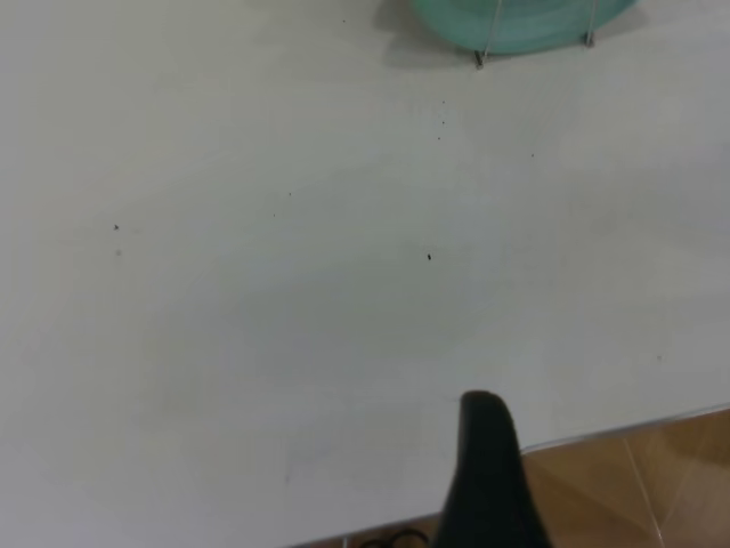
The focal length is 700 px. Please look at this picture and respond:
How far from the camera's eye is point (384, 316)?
41.6 cm

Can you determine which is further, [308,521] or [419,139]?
[419,139]

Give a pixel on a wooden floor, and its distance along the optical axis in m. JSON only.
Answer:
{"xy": [638, 481], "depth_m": 0.382}

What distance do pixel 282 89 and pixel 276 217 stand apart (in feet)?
0.354

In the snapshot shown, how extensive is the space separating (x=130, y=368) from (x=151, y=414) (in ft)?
0.108

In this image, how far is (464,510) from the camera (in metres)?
0.090

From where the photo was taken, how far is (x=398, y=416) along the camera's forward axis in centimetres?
38.8

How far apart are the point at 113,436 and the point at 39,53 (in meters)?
0.315

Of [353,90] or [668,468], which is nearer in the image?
[668,468]

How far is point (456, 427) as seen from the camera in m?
0.110

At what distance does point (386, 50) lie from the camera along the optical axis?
0.514m

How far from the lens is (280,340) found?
16.29 inches

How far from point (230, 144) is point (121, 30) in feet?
0.479

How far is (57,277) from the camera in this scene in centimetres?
44.6

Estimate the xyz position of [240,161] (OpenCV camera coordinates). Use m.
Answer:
(-0.090, -0.082, 0.477)

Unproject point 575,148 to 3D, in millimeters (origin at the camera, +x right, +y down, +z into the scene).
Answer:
(133, -88, 463)

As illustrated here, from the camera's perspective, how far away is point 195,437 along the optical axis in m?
0.390
